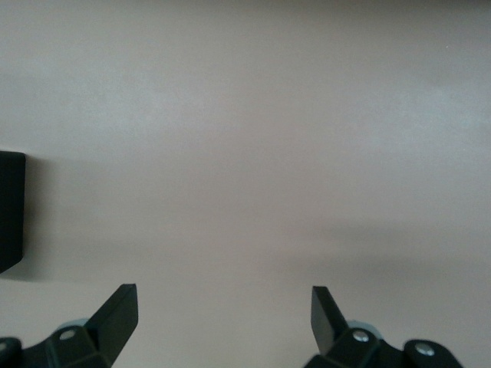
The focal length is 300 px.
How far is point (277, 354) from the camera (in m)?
0.60
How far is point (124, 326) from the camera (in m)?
0.14
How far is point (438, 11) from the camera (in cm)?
52.8
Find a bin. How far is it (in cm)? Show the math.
Pixel: (11, 211)
Edges: (13, 152), (13, 265)
Size in pixels = 265 - 152 = 113 px
Physical size ≈ 21.6 cm
Depth = focal length * physical size / size in pixels = 300 * 21.6 / 113 = 57.3 cm
